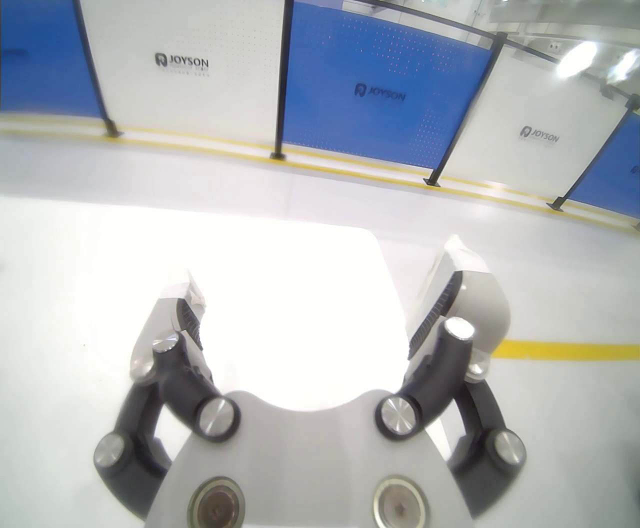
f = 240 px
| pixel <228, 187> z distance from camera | 1701mm |
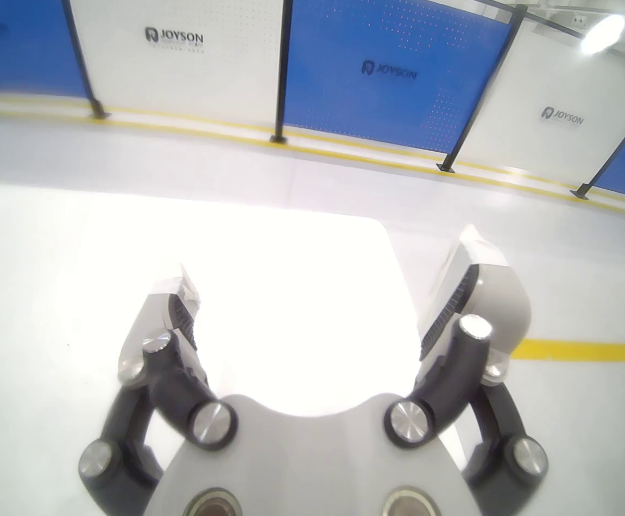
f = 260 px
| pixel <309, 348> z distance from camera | 290mm |
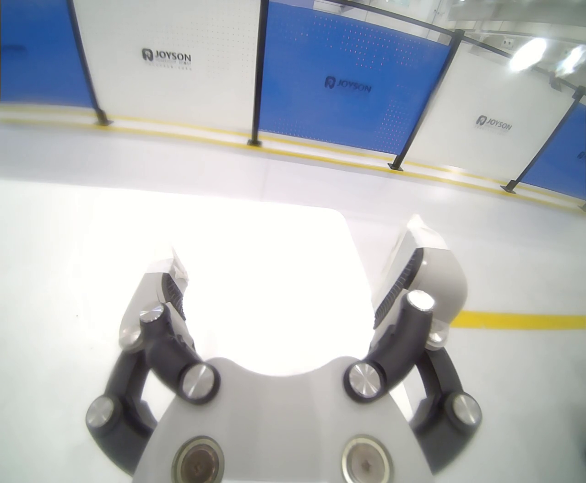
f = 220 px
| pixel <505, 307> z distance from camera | 1312mm |
